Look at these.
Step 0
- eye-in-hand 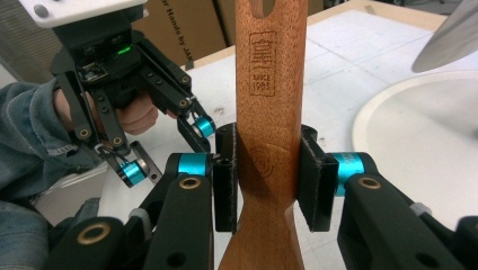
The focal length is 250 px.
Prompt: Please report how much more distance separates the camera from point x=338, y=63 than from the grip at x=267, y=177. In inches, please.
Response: 10.9 inches behind.

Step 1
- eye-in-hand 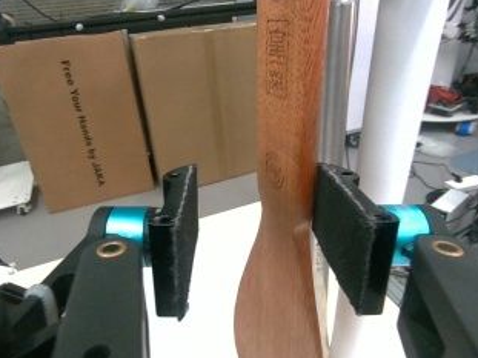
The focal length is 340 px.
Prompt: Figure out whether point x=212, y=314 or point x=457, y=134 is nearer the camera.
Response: Point x=212, y=314.

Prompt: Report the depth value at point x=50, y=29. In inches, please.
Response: 37.7 inches from the camera.

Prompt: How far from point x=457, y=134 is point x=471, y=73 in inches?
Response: approx 34.5 inches

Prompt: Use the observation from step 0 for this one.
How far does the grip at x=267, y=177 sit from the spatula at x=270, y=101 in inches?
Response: About 1.0 inches apart.

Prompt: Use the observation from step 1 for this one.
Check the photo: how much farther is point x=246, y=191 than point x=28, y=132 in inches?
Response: Roughly 14.6 inches.

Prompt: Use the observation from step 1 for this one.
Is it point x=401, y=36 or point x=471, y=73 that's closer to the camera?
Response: That would be point x=401, y=36.

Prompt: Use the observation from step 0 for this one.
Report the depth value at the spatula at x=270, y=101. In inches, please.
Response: The camera is 3.2 inches from the spatula at x=270, y=101.

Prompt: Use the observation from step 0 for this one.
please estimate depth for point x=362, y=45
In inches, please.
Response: Somewhere near 15.2 inches.

